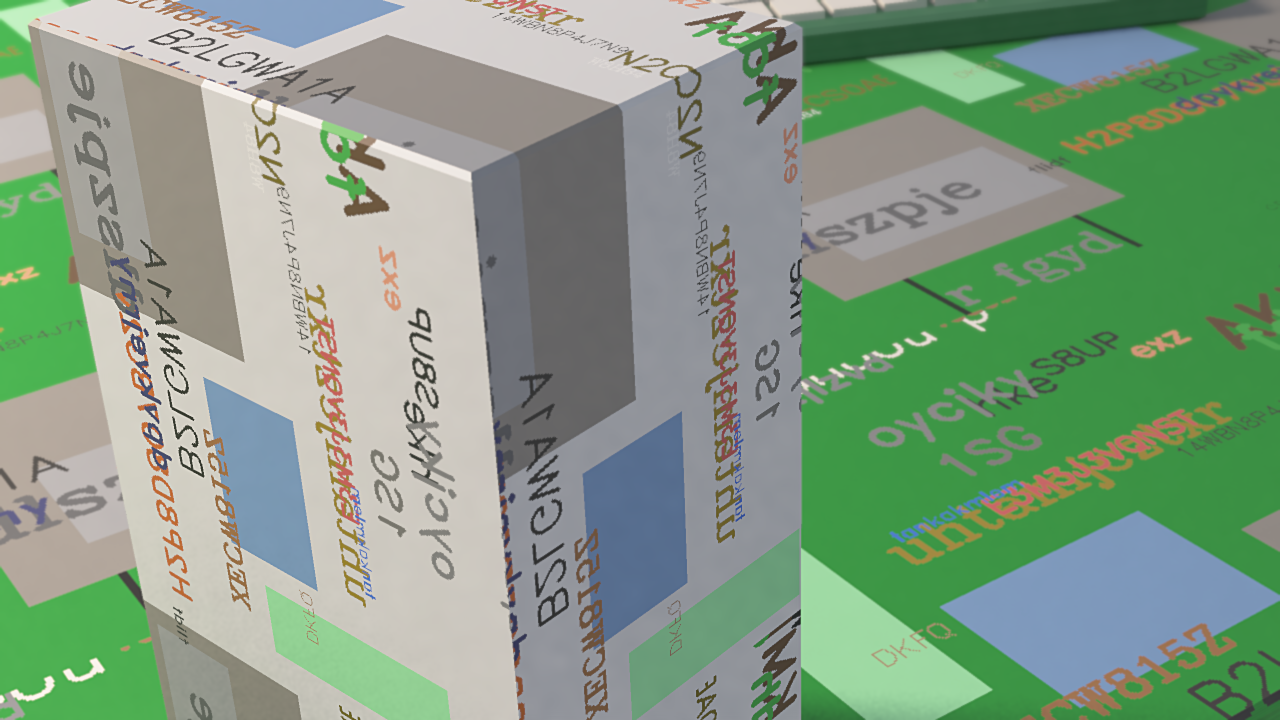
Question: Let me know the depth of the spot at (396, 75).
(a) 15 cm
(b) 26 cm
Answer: (b) 26 cm

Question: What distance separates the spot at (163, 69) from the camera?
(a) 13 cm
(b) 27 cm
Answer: (b) 27 cm

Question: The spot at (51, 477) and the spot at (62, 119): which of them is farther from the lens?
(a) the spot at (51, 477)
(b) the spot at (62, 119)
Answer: (a) the spot at (51, 477)

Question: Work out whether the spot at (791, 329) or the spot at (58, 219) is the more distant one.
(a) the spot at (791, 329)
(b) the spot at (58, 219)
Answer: (b) the spot at (58, 219)

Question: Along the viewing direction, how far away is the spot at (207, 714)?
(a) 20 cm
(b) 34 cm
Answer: (b) 34 cm

